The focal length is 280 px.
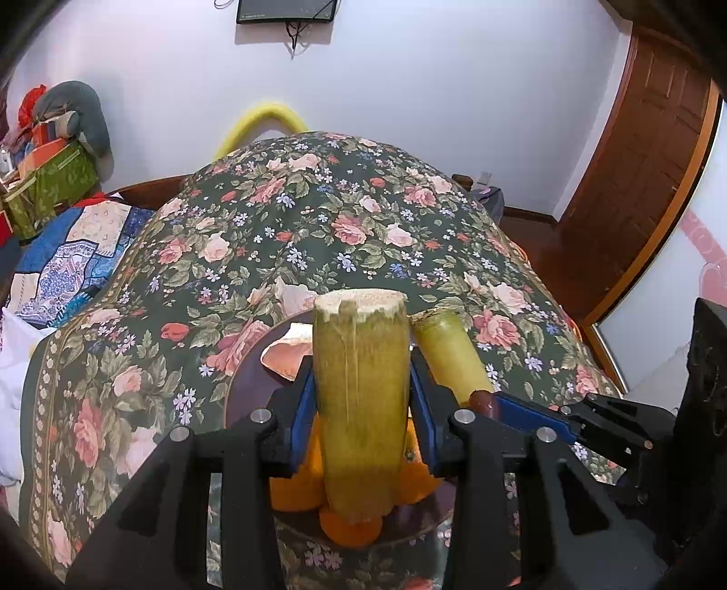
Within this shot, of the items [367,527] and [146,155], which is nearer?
[367,527]

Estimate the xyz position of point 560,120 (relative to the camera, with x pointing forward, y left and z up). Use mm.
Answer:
(1220, -1276, 1124)

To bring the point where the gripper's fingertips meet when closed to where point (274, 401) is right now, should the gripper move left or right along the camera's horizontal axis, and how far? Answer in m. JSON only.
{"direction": "left", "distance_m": 0.031}

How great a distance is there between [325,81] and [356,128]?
28.8 centimetres

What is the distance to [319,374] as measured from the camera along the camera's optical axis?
97 mm

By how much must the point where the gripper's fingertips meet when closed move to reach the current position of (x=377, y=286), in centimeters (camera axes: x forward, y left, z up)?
(17.5, -1.5, 4.2)

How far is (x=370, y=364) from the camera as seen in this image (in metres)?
0.093

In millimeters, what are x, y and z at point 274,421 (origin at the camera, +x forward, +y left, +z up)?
(75, 27, -39)

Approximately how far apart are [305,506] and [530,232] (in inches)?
83.43

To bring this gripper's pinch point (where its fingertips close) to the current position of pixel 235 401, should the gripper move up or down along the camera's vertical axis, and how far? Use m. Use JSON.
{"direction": "down", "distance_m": 0.041}

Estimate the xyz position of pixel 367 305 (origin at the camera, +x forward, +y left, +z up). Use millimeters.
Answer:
(93, -1, -4)

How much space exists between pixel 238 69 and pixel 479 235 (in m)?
1.198

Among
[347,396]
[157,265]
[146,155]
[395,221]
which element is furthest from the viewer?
[146,155]

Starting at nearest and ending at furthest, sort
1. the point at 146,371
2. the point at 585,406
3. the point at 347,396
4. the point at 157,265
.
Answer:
the point at 347,396 < the point at 585,406 < the point at 146,371 < the point at 157,265

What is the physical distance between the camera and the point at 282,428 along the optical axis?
0.075 m

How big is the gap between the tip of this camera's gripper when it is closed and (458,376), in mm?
71

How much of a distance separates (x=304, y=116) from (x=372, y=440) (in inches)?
52.82

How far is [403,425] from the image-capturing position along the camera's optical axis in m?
0.099

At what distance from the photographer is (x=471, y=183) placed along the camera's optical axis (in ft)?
2.647

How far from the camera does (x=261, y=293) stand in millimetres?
263

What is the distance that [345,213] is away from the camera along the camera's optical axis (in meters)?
0.376

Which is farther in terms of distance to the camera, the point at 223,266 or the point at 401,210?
the point at 401,210

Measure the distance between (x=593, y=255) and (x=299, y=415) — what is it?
2.168m

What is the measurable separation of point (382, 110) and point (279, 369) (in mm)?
1330

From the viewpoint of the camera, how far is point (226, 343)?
8.67 inches

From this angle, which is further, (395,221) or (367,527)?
(395,221)

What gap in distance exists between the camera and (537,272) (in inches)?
55.78
